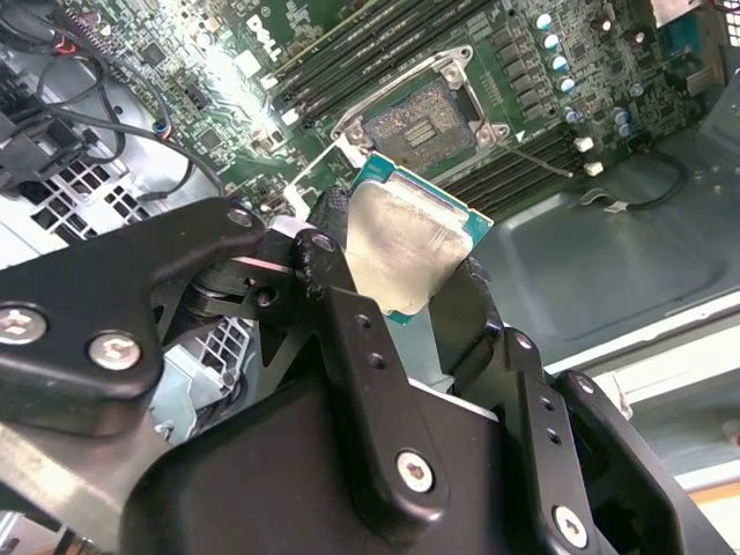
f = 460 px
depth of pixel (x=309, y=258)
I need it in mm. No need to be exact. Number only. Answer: 105
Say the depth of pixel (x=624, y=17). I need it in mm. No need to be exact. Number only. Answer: 262
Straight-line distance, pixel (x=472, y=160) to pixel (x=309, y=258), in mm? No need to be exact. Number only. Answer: 236
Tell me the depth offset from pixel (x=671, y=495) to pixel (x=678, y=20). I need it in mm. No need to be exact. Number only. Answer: 167
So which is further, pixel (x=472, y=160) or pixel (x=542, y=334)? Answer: pixel (x=472, y=160)
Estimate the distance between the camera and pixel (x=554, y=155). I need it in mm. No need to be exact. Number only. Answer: 308
